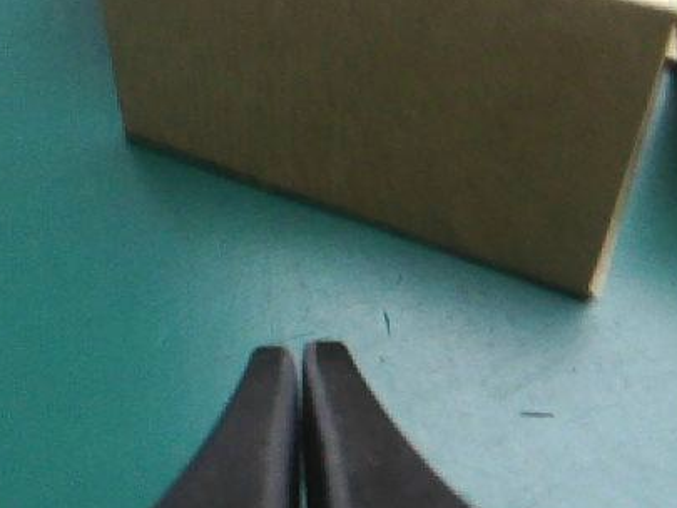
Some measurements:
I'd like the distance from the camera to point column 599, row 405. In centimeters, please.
25.3 cm

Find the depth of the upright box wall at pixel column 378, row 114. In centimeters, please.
25.5 cm

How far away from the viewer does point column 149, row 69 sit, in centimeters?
28.2 cm

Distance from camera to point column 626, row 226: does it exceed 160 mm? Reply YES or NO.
YES

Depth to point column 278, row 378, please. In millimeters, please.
104 mm

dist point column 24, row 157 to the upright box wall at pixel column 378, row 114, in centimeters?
14.7 cm

